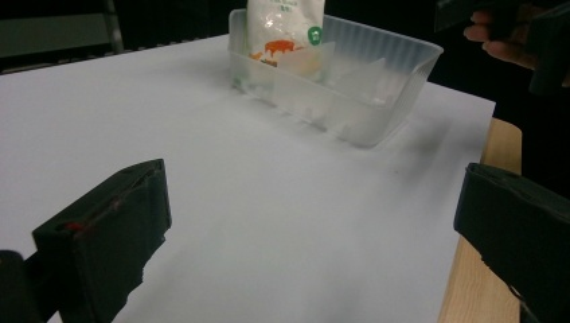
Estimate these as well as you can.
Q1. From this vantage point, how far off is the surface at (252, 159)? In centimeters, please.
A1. The depth is 27.3 centimeters.

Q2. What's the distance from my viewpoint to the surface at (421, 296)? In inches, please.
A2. Depth: 7.2 inches.

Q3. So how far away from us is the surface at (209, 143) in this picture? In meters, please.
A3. About 0.286 meters from the camera.

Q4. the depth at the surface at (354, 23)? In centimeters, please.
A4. The depth is 38.3 centimeters.

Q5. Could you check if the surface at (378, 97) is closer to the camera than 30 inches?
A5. yes

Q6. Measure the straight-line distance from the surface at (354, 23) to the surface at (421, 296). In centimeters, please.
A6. That's roughly 33.5 centimeters.

